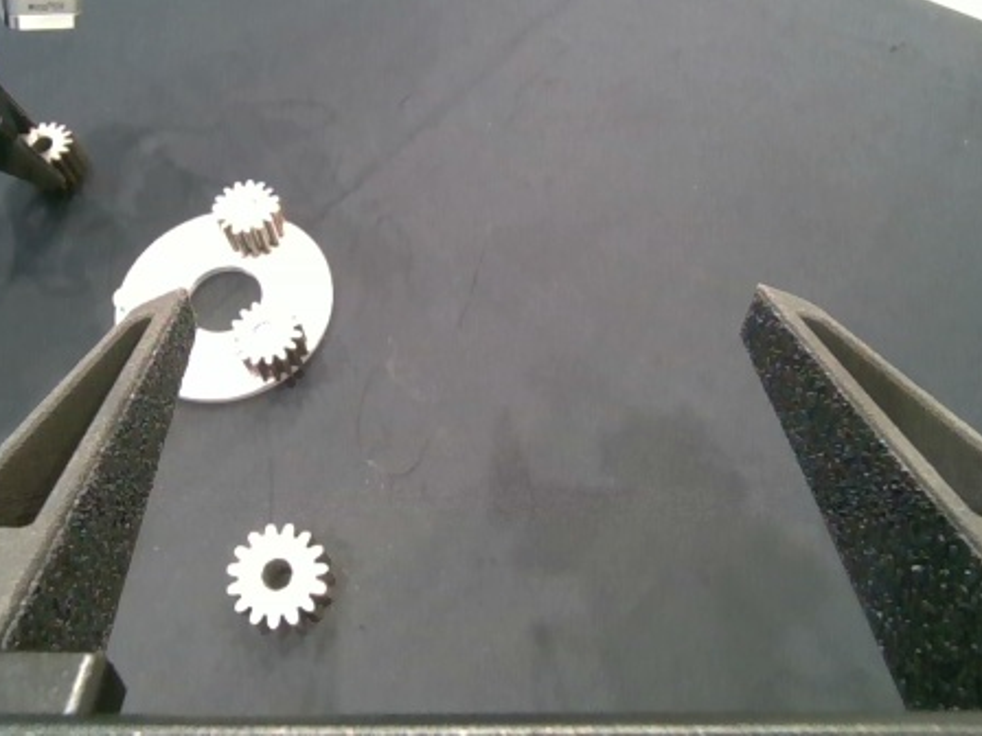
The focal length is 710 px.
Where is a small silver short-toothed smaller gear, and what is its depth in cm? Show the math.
Position in the image: (246, 209)
Edges: (233, 187), (271, 248)
Apparent size = sqrt((271 - 233)**2 + (248 - 187)**2) = 72 px
Real size ~ 4.6 cm
Distance from the camera = focal length * real size / apparent size = 710 * 4.6 / 72 = 45.4 cm
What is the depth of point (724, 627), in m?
0.357
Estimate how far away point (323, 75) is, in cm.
55.6
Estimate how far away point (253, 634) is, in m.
0.368
